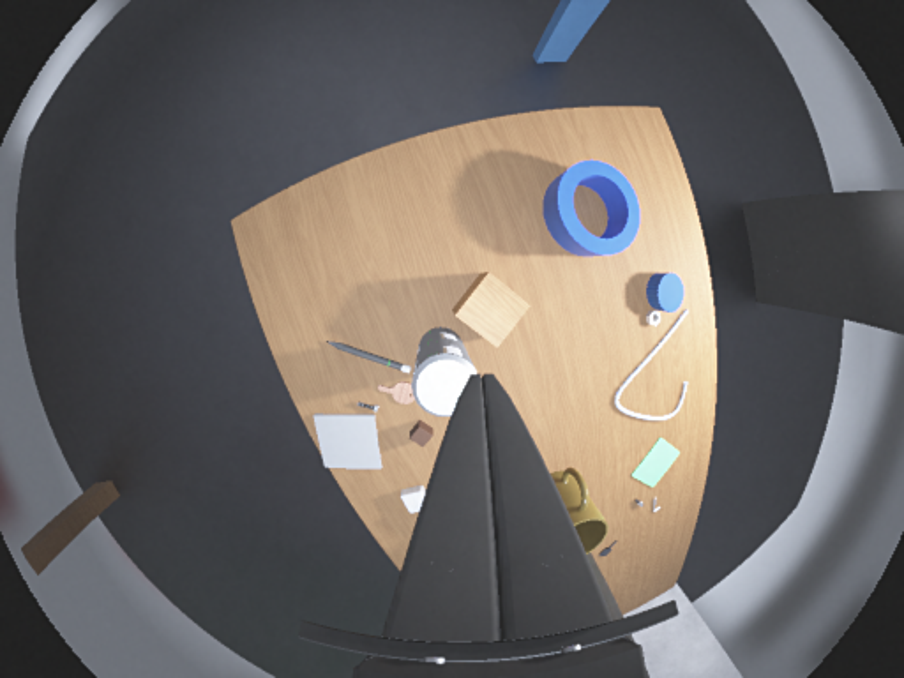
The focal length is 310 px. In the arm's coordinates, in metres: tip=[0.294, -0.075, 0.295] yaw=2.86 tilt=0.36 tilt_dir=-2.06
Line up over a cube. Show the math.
Cube: at (489, 308)
Spot straight below the gripper: (453, 322)
Gap right in the image: about 0.033 m
Gap up in the image: about 0.024 m
Image right, in the arm's axes = (cos(yaw), sin(yaw)) = (cos(2.86), sin(2.86)) = (-0.961, 0.278)
Image up, in the arm's axes = (-sin(yaw), cos(yaw)) = (-0.278, -0.961)
Move = gap right * image right + gap up * image up = 0.033 * (-0.961, 0.278) + 0.024 * (-0.278, -0.961) = (-0.038, -0.014) m
Target = tip + move = (0.294, -0.075) + (-0.038, -0.014) = (0.256, -0.089) m
Distance to move = sqrt((-0.038)^2 + (-0.014)^2) = 0.040 m
Lined up before the move (within 0.02 m)? 0.040 >= 0.02, so no
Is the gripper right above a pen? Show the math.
Pen: at (371, 357)
Spot straight below the gripper: (453, 322)
Gap right in the image: about -0.097 m
Gap up in the image: about -0.039 m
Image right, in the arm's axes = (cos(yaw), sin(yaw)) = (cos(2.86), sin(2.86)) = (-0.961, 0.278)
Image up, in the arm's axes = (-sin(yaw), cos(yaw)) = (-0.278, -0.961)
Move = gap right * image right + gap up * image up = -0.097 * (-0.961, 0.278) + (-0.039) * (-0.278, -0.961) = (0.104, 0.011) m
Target = tip + move = (0.294, -0.075) + (0.104, 0.011) = (0.398, -0.064) m
Distance to move = sqrt(0.104^2 + 0.011^2) = 0.105 m
Lined up (within 0.02 m)? 0.105 >= 0.02, so no
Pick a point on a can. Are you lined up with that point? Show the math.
Can: at (440, 371)
Spot straight below the gripper: (453, 322)
Gap right in the image: about -0.019 m
Gap up in the image: about -0.017 m
Image right, in the arm's axes = (cos(yaw), sin(yaw)) = (cos(2.86), sin(2.86)) = (-0.961, 0.278)
Image up, in the arm's axes = (-sin(yaw), cos(yaw)) = (-0.278, -0.961)
Move = gap right * image right + gap up * image up = -0.019 * (-0.961, 0.278) + (-0.017) * (-0.278, -0.961) = (0.023, 0.011) m
Target = tip + move = (0.294, -0.075) + (0.023, 0.011) = (0.317, -0.064) m
Distance to move = sqrt(0.023^2 + 0.011^2) = 0.025 m
Lined up (within 0.02 m)? 0.025 >= 0.02, so no
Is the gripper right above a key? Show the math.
Key: at (399, 392)
Spot straight below the gripper: (453, 322)
Gap right in the image: about -0.065 m
Gap up in the image: about -0.085 m
Image right, in the arm's axes = (cos(yaw), sin(yaw)) = (cos(2.86), sin(2.86)) = (-0.961, 0.278)
Image up, in the arm's axes = (-sin(yaw), cos(yaw)) = (-0.278, -0.961)
Move = gap right * image right + gap up * image up = -0.065 * (-0.961, 0.278) + (-0.085) * (-0.278, -0.961) = (0.086, 0.064) m
Target = tip + move = (0.294, -0.075) + (0.086, 0.064) = (0.380, -0.011) m
Distance to move = sqrt(0.086^2 + 0.064^2) = 0.107 m
Lined up (within 0.02 m)? 0.107 >= 0.02, so no
